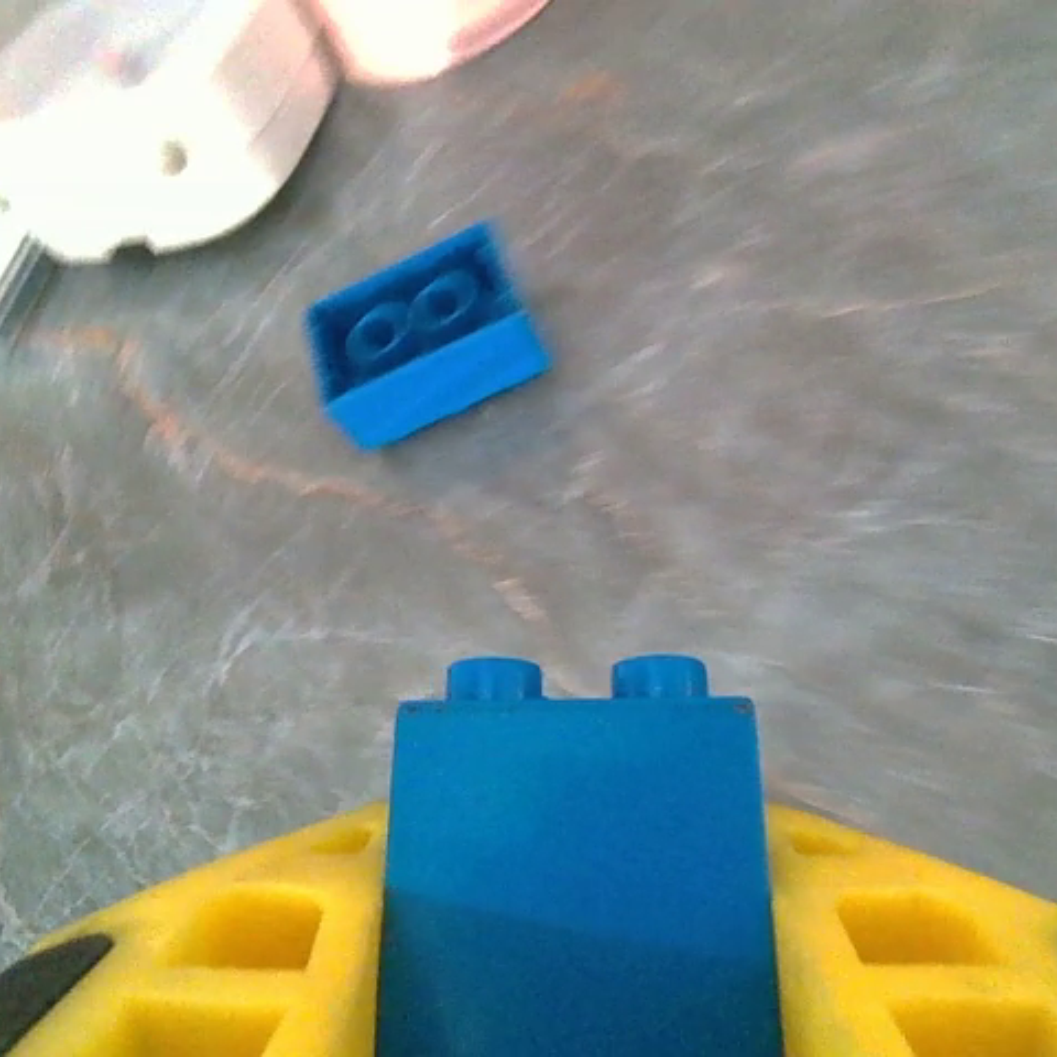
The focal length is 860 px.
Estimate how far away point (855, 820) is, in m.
0.142
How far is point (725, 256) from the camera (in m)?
0.200
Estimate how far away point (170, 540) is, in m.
0.212
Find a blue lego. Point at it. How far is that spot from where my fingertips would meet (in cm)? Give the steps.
Where the fingertips would meet: pixel (587, 845), depth: about 9.3 cm
Blue lego: pixel (426, 340), depth: about 19.1 cm
Ahead = object depth - fingertip depth = 19.1 - 9.3 = 9.8 cm
Right of the fingertips: about -3.5 cm
Down from the fingertips: about -7.5 cm
Total distance = sqrt(ahead^2 + right^2 + down^2) = sqrt(9.8^2 + (-3.5)^2 + (-7.5)^2) = 12.8 cm
